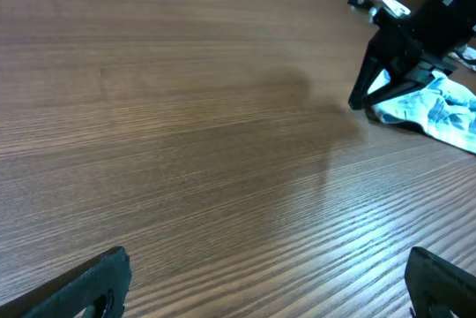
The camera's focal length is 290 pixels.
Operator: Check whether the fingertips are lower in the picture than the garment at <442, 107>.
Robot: Yep.
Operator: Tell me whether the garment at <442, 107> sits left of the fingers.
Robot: Nope.
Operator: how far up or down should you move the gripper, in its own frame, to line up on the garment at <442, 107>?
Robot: 0.038 m down.
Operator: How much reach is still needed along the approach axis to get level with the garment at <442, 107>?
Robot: 0.323 m.
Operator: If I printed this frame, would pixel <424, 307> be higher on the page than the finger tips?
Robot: Nope.
